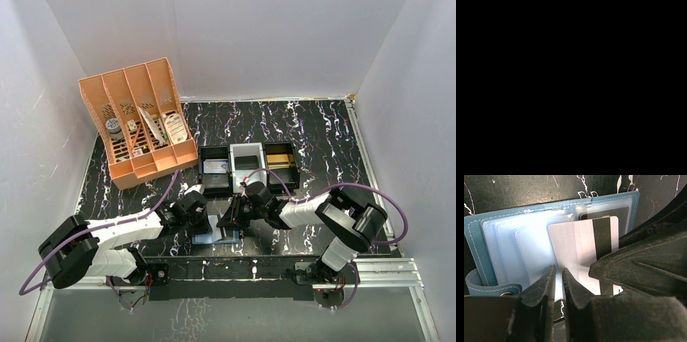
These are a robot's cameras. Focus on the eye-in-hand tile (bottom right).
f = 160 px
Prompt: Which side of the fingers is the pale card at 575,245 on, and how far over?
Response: 15 mm to the right, approximately.

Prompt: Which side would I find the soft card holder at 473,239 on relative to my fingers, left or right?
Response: The answer is left.

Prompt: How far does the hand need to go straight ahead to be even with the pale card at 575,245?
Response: I'd say 9 mm.

